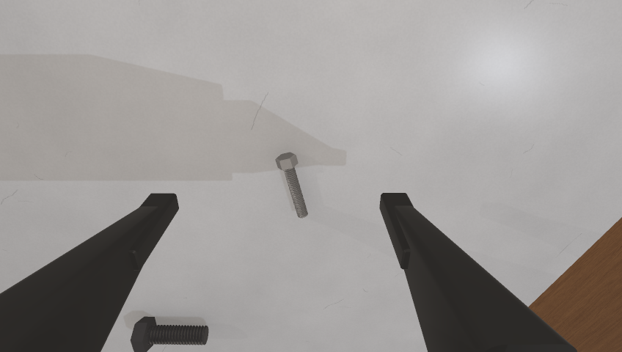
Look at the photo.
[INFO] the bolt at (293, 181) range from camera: 144 millimetres
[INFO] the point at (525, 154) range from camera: 145 millimetres
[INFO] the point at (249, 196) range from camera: 154 millimetres
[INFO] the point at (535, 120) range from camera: 139 millimetres
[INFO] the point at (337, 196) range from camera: 154 millimetres
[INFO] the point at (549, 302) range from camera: 1042 millimetres
